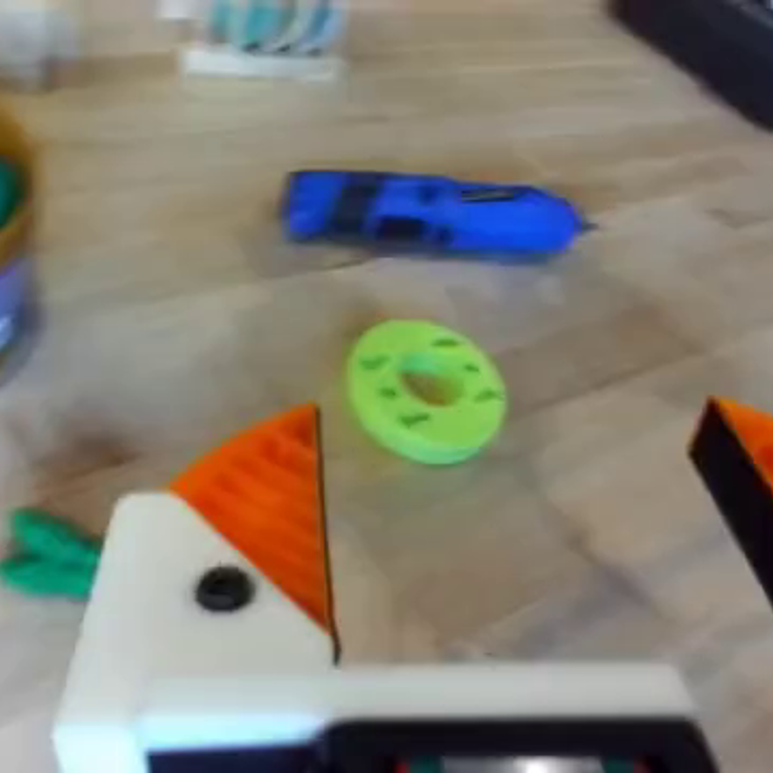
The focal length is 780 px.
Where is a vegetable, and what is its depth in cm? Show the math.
Location: (48, 552)
Opposite edges: (37, 592), (64, 518)
Size in pixels = √((64 - 37)² + (592 - 518)²) = 79 px
Physical size ≈ 3.2 cm
Depth = focal length × physical size / size in pixels = 780 × 3.2 / 79 = 31.6 cm
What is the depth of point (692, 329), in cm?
56.5
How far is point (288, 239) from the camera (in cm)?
50.0
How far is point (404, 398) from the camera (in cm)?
41.5
